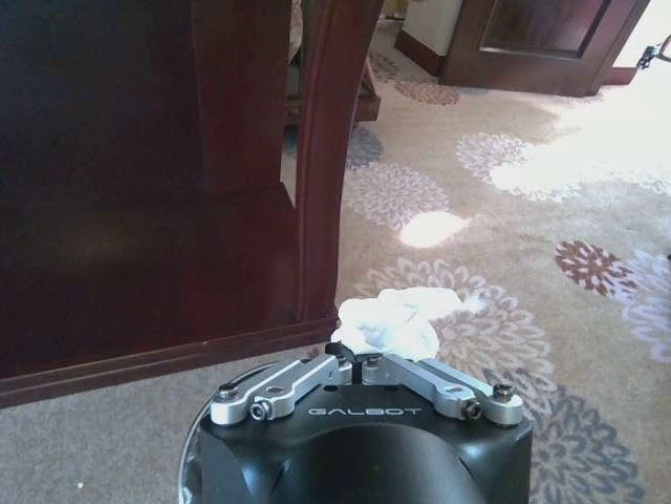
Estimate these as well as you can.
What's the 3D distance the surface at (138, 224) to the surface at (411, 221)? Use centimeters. They're about 65.8 cm apart.
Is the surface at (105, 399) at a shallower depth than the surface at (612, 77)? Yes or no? yes
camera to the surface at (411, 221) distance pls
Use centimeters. Looks like 109.0 cm.
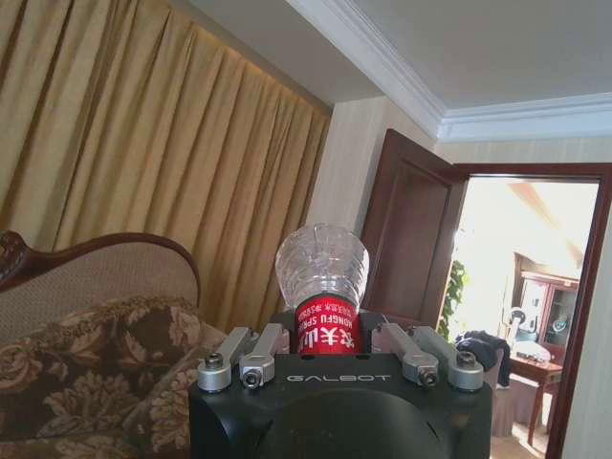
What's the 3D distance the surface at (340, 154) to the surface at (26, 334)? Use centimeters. They're about 187.3 cm apart.
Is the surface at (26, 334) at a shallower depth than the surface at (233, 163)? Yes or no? yes
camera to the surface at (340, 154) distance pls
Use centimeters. Looks like 245.1 cm.
